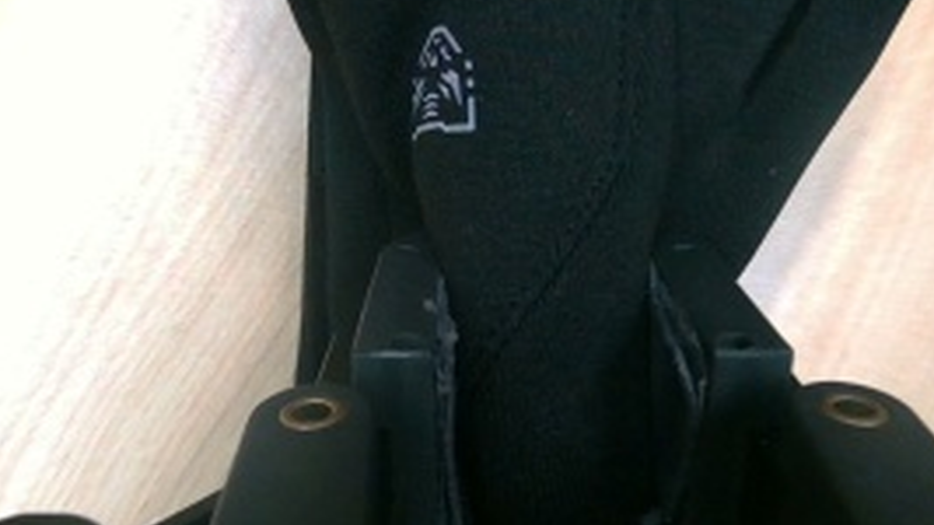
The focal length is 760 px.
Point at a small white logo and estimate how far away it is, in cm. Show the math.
Pixel: (446, 71)
Edge pixels: (444, 26), (444, 131)
Apparent size = 131 - 26 = 105 px
Physical size ≈ 1.2 cm
Distance from the camera = focal length × physical size / apparent size = 760 × 1.2 / 105 = 8.7 cm
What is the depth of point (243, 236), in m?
0.135
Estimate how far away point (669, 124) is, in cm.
9.0
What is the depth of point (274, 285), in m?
0.134
